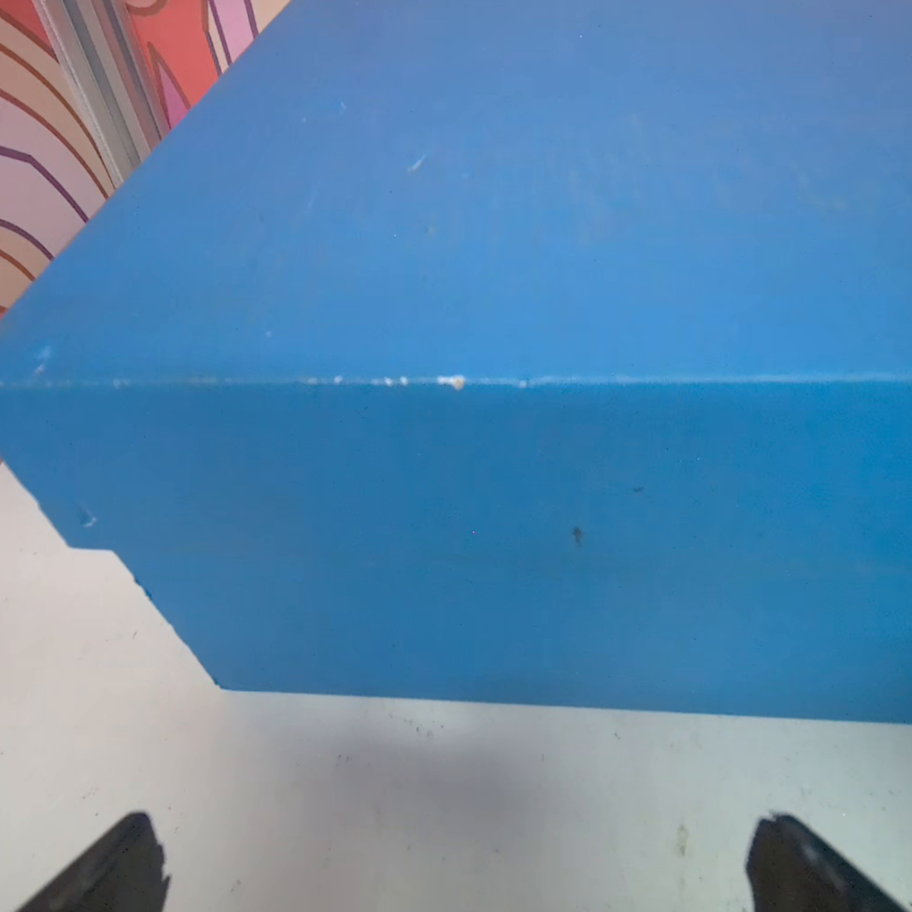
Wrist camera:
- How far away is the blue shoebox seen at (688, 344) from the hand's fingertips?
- 3.3 in.
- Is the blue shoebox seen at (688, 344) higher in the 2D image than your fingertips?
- Yes.
